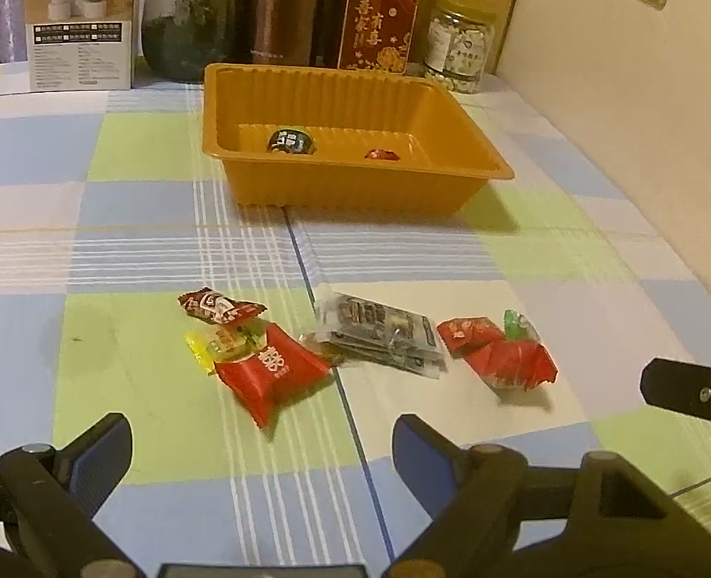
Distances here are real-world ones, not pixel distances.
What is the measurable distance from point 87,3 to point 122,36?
0.06 metres

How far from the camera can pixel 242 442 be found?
0.933 feet

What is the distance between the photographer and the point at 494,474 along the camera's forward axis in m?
0.09

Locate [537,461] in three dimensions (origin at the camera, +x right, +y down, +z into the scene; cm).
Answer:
(12.0, 10.9, 31.5)

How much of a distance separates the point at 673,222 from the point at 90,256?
0.63 m

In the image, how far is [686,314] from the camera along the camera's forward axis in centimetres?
47.4

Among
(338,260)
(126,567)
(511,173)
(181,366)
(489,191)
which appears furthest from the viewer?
(489,191)

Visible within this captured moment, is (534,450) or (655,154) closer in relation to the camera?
(534,450)

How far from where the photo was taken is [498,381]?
33.4cm

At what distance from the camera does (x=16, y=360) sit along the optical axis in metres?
0.28

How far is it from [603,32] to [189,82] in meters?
0.57

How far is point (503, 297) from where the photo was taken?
0.43m

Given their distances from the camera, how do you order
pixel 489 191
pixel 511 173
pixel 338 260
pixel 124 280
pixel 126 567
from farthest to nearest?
pixel 489 191, pixel 511 173, pixel 338 260, pixel 124 280, pixel 126 567

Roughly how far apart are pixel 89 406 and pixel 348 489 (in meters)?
0.16

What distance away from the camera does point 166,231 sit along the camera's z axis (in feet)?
1.31

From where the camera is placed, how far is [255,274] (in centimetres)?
38.9

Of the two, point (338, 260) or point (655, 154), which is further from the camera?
point (655, 154)

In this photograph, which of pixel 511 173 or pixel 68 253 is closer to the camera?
pixel 68 253

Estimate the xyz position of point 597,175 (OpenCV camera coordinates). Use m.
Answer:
(0.335, -0.152, 0.659)

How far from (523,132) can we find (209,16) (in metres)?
0.45

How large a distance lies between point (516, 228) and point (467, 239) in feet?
0.23

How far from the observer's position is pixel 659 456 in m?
0.34

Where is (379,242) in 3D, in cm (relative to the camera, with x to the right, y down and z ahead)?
(2.1, -3.9, 44.5)
